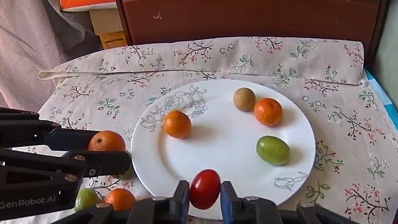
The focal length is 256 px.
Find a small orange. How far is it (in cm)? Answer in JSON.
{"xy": [177, 123], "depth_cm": 27.7}
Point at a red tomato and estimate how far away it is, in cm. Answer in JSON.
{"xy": [205, 189], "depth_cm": 13.3}
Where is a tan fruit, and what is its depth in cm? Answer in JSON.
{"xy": [244, 99], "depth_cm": 30.5}
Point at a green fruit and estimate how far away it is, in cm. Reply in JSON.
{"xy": [273, 150], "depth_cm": 24.4}
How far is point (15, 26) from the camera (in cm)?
44.8
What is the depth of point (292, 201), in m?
0.230
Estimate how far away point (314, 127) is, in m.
0.296
